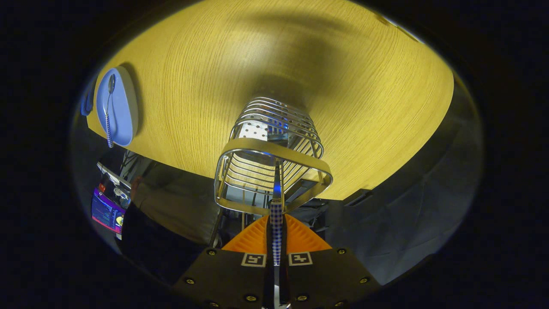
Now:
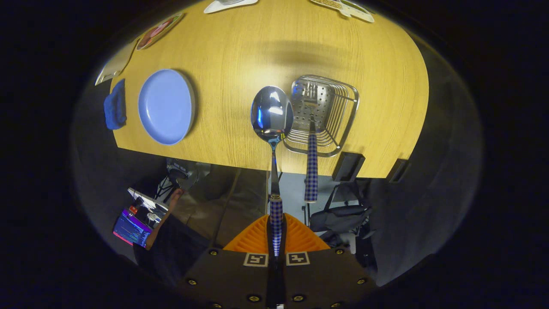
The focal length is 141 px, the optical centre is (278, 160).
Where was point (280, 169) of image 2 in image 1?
[228, 181]
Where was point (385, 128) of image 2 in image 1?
[360, 163]
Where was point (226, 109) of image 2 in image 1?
[168, 116]
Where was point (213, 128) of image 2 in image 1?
[158, 133]
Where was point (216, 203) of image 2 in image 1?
[170, 196]
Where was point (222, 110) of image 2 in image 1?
[164, 117]
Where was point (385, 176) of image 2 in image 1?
[342, 199]
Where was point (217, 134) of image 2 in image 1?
[162, 140]
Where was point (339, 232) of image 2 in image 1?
hidden
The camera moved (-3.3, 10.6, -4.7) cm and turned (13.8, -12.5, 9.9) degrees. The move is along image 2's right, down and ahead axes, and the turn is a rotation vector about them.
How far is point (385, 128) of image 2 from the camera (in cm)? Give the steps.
In image 1: (360, 163)
Lens distortion: too large to triangulate
Estimated depth ≈ 23.7 cm
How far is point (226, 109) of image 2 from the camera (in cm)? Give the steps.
In image 1: (168, 116)
Lens distortion: too large to triangulate
Estimated depth ≈ 24.3 cm
